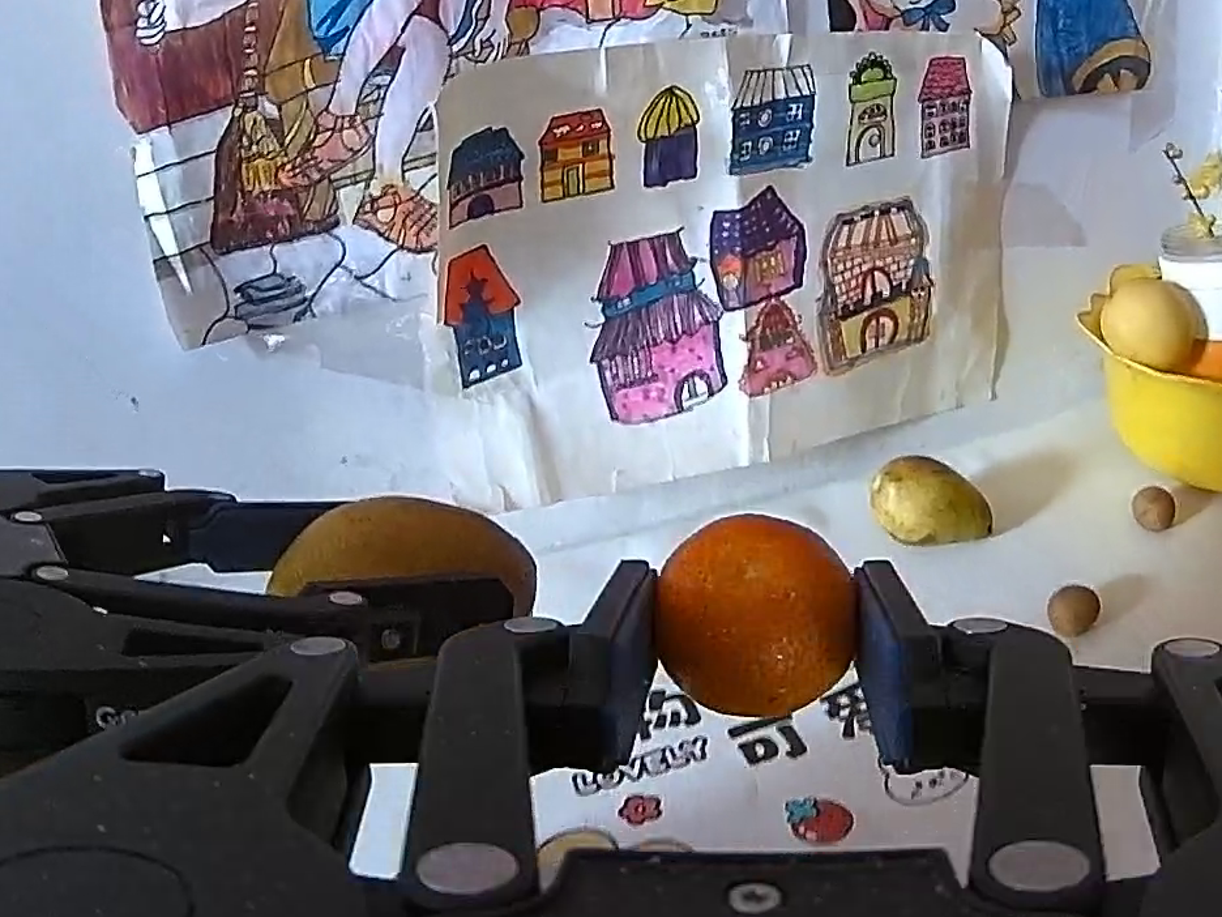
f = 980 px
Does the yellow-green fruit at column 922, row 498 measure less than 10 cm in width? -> yes
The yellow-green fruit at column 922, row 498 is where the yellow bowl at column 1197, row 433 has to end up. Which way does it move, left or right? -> left
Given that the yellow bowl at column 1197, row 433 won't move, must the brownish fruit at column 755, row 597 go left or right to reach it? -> right
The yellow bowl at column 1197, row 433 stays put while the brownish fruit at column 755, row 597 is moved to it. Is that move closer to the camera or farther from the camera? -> farther
